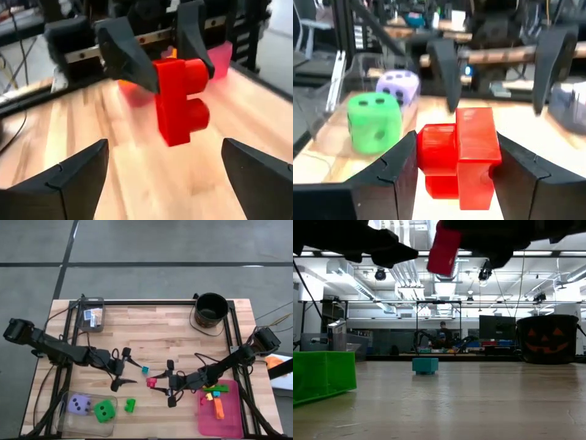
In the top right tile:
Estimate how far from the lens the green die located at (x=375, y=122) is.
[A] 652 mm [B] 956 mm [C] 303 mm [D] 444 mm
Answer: C
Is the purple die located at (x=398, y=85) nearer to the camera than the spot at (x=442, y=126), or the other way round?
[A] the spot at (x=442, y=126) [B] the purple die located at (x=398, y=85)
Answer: A
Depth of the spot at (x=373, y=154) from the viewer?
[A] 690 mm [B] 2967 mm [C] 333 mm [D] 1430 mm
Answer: C
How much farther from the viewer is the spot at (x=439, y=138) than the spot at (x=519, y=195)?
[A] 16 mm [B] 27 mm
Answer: B
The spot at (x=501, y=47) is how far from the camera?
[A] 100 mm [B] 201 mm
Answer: B
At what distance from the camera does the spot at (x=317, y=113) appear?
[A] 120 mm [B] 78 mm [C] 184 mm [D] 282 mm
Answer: D
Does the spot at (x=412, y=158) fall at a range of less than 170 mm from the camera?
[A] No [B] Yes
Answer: B
